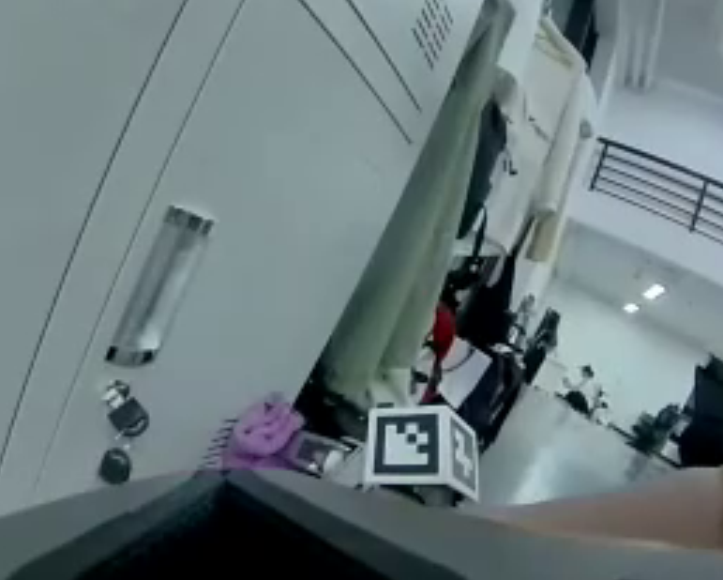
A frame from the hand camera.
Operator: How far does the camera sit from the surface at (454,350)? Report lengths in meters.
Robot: 1.908 meters
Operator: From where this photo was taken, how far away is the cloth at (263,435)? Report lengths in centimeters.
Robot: 40.3 centimeters
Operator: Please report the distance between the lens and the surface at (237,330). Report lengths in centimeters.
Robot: 32.5 centimeters
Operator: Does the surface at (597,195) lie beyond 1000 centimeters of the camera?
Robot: no
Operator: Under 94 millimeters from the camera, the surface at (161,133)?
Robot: no
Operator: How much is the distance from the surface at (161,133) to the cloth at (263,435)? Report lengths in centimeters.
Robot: 30.9 centimeters
